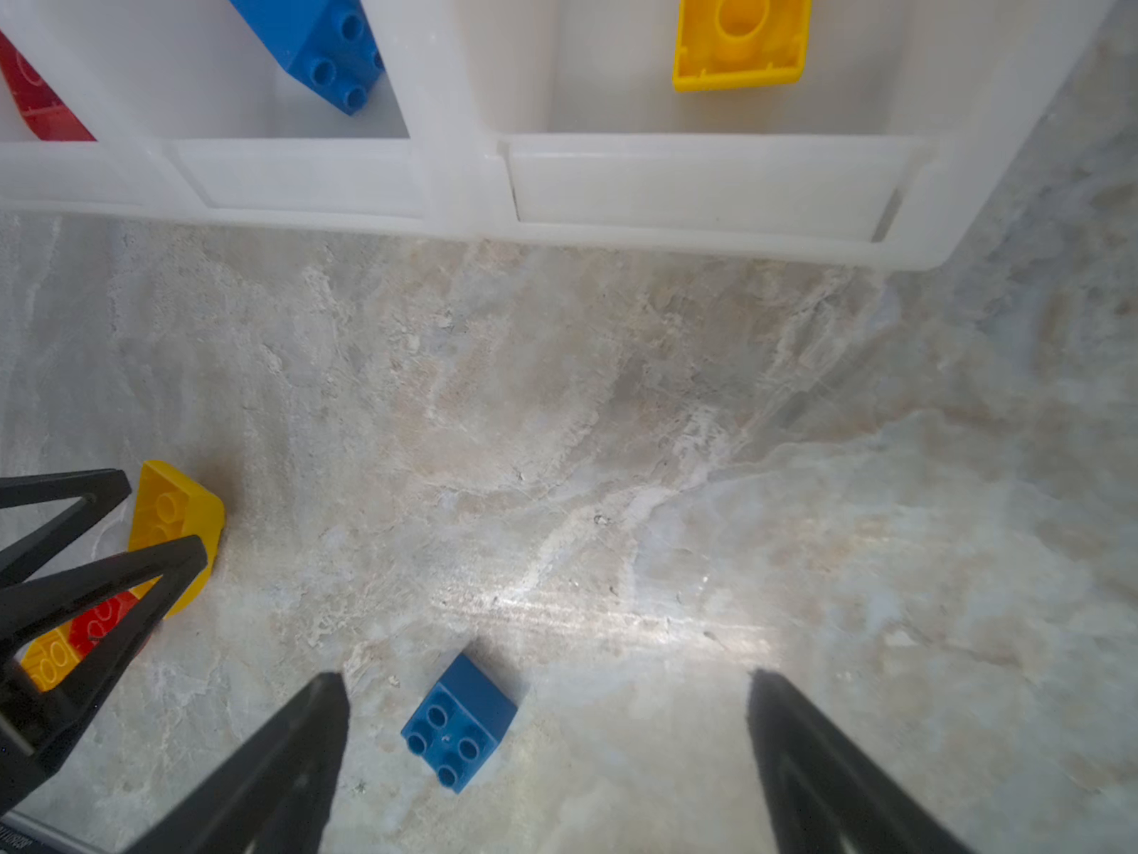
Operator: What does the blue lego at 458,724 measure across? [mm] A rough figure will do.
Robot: 31mm
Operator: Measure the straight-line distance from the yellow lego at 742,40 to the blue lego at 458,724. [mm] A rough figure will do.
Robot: 225mm
